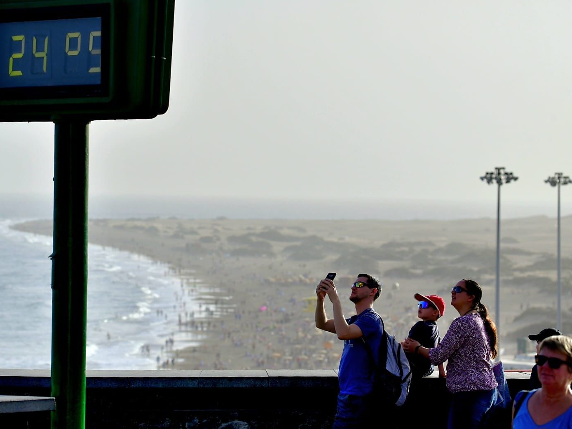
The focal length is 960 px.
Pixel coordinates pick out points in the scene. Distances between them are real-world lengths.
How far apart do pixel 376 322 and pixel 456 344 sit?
1.91 feet

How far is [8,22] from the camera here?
443 cm

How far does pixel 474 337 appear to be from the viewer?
6706 mm

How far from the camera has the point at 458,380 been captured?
6.73 metres

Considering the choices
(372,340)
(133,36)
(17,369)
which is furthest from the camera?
(17,369)

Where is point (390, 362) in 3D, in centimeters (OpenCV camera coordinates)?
(72, 102, 665)

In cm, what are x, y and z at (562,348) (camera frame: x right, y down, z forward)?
(129, 63, 453)

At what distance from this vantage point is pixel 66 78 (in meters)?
4.36

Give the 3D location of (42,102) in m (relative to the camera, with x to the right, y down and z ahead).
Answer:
(-1.12, -0.51, 4.41)

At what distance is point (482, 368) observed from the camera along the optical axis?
6730 millimetres

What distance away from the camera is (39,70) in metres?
4.40

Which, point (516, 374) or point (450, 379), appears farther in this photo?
point (516, 374)

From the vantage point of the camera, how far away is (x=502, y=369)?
280 inches

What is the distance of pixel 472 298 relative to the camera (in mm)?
6713

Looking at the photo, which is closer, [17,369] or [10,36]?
[10,36]

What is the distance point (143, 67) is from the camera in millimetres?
4273

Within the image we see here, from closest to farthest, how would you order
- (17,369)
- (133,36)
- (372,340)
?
(133,36) < (372,340) < (17,369)

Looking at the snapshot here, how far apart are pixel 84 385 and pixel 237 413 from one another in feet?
11.1

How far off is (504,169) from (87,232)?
67272 mm

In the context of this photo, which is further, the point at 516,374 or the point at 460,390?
the point at 516,374

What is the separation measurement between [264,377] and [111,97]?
13.2 ft

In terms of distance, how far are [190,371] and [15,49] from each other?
450cm

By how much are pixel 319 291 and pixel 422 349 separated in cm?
105
